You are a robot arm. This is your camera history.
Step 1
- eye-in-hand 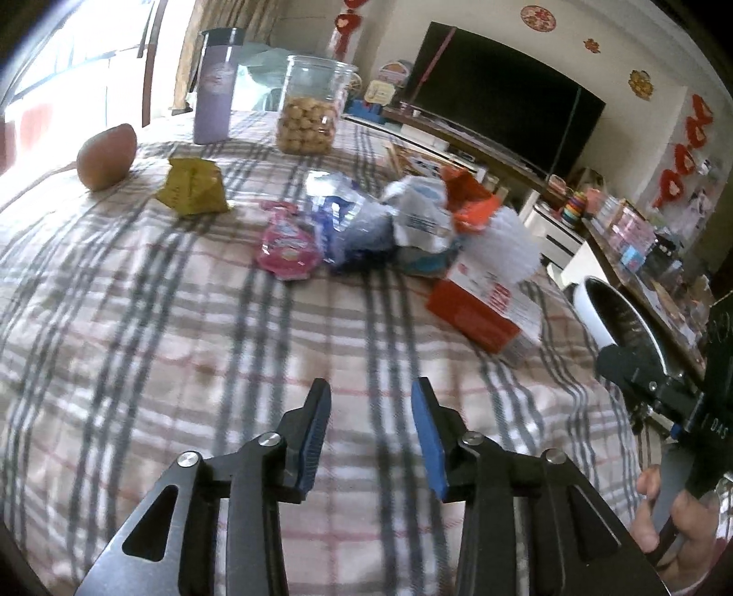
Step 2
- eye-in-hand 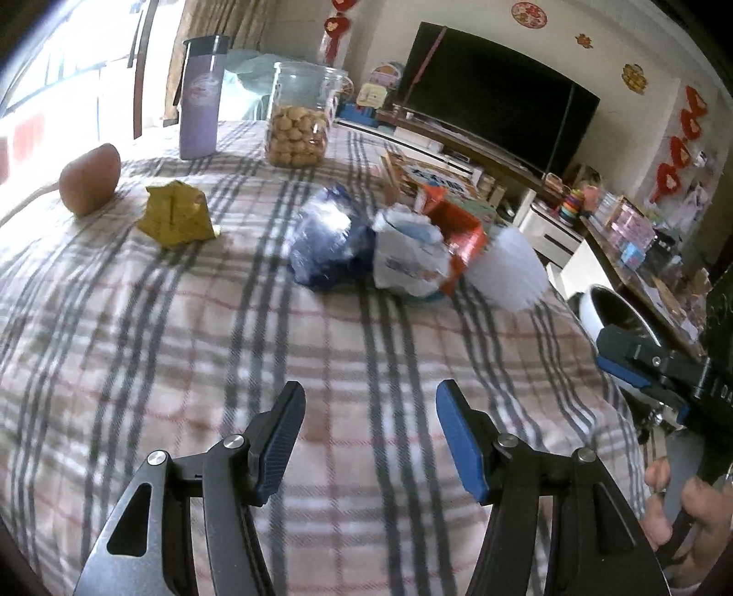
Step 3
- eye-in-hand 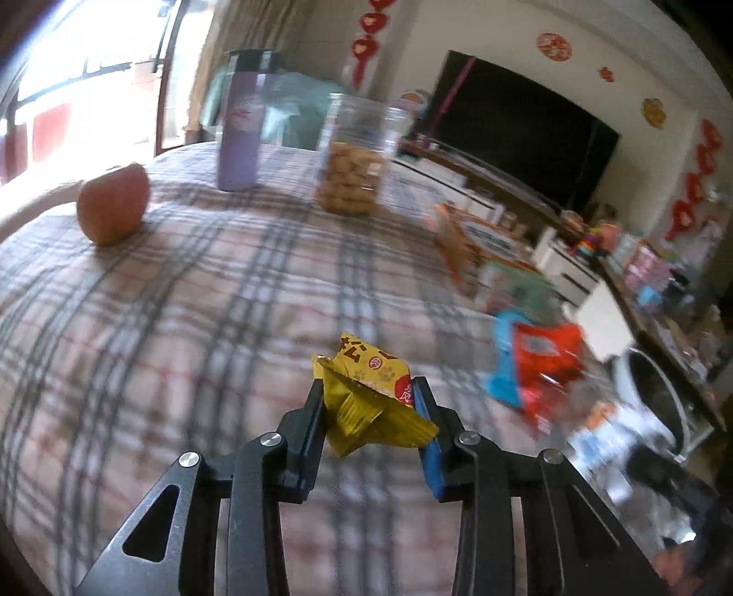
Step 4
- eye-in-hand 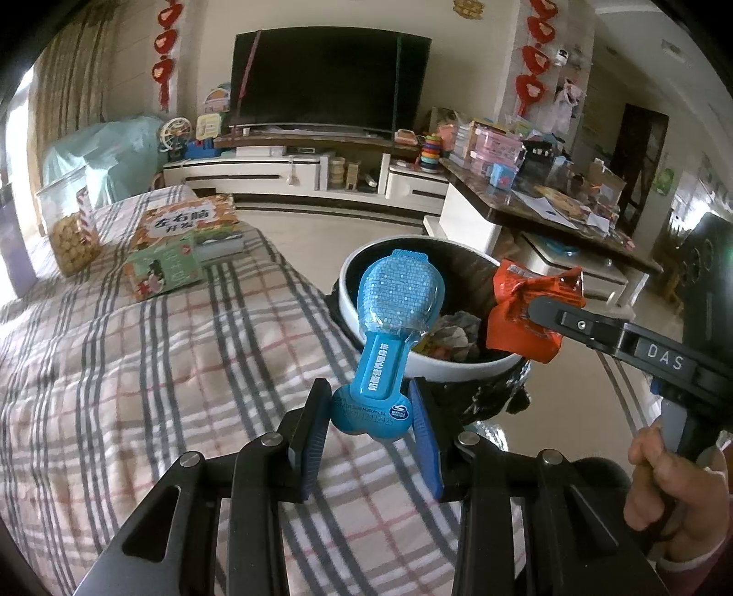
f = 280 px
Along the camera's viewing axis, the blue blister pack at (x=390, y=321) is 5.2 inches out.
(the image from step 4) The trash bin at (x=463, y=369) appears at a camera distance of 7.8 inches.
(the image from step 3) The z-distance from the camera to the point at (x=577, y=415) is 7.3 inches.
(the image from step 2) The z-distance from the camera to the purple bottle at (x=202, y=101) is 9.9 inches.
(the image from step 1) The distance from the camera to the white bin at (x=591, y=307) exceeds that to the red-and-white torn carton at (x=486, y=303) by 2.9 inches.
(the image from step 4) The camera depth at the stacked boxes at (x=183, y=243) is 9.3 inches.
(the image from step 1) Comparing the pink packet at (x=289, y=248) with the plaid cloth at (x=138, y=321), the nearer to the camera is the plaid cloth.
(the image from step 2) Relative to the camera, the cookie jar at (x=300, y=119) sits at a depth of 11.7 inches.
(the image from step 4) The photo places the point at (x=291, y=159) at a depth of 56.1 inches.
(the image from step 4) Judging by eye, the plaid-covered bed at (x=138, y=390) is 6.4 inches from the camera.
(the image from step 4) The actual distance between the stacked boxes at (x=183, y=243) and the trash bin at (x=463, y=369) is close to 11.2 inches.
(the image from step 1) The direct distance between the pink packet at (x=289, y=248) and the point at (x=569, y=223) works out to 69.4 inches.
